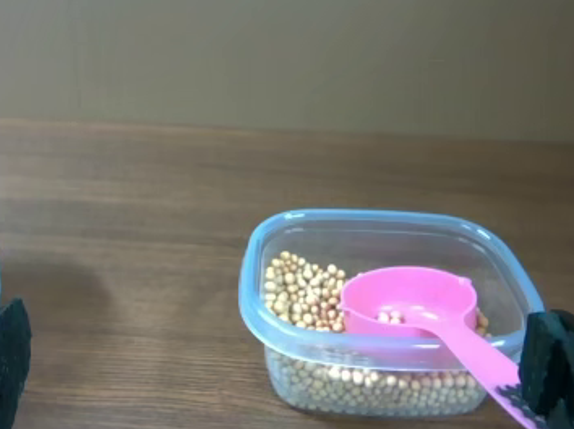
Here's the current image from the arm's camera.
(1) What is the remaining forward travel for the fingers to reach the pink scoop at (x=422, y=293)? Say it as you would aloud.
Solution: seventeen centimetres
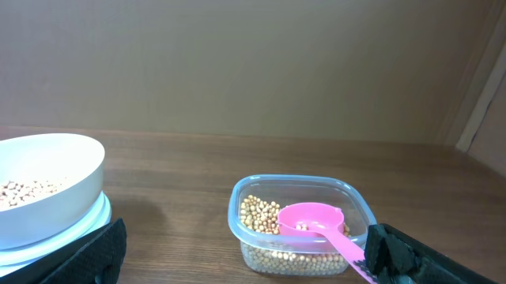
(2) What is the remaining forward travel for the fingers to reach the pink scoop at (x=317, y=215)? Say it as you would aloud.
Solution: seventeen centimetres
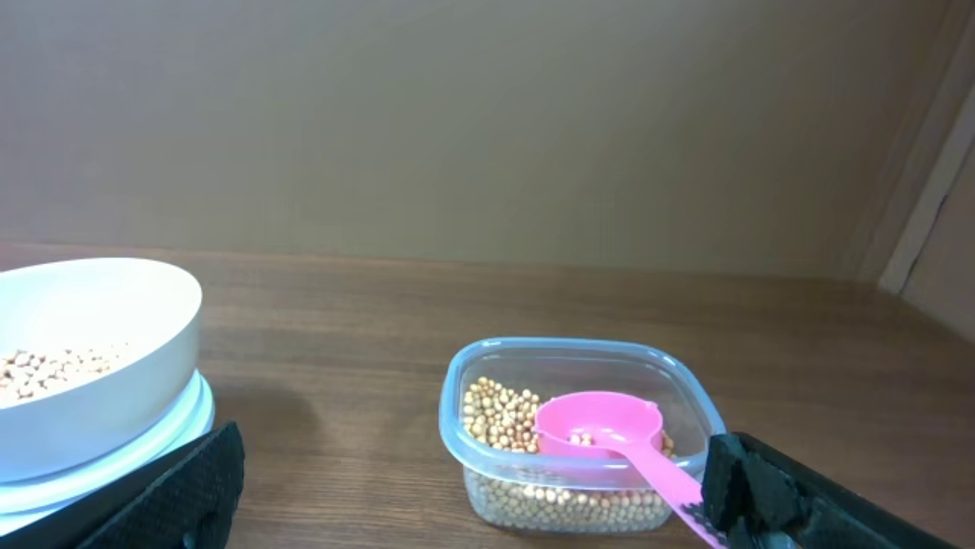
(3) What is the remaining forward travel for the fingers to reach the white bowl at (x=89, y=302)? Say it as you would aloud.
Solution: twenty-four centimetres
